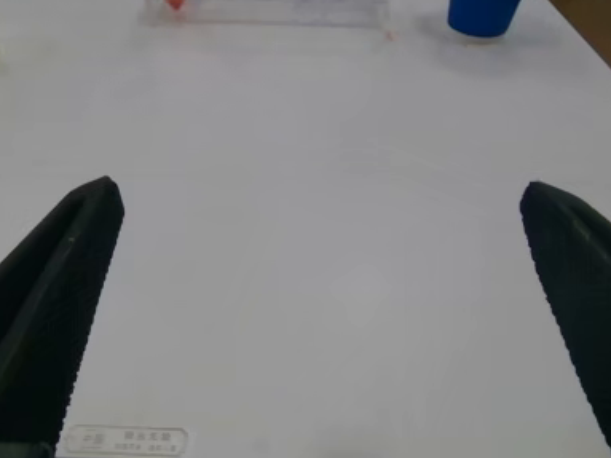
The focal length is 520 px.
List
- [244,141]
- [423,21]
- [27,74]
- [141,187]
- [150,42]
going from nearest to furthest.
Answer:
[141,187] → [244,141] → [27,74] → [150,42] → [423,21]

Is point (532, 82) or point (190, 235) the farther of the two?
point (532, 82)

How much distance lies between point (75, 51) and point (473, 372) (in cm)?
42.5

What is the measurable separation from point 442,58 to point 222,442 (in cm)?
39.2

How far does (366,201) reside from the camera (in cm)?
33.5

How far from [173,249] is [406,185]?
158 mm

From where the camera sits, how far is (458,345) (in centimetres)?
26.3

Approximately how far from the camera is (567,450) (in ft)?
0.75

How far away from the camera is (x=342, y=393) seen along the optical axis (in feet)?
0.79

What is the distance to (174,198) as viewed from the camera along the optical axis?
1.075 feet

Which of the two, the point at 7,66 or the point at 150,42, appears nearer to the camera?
the point at 7,66

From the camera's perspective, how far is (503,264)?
30.4cm

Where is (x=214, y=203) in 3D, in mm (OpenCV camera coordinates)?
(-58, -16, 326)

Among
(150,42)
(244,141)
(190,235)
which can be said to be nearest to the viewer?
(190,235)

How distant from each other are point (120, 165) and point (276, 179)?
0.11 meters

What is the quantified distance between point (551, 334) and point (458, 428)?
0.253 ft

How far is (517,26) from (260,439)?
491 millimetres

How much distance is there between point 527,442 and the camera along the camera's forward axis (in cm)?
23.0

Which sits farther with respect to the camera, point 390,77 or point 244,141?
point 390,77

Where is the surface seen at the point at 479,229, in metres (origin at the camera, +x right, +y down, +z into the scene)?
(0.107, 0.000, 0.323)

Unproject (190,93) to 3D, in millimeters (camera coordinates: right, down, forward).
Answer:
(-94, -111, 418)

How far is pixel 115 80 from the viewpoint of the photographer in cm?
42.7

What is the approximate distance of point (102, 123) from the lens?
38.3 cm
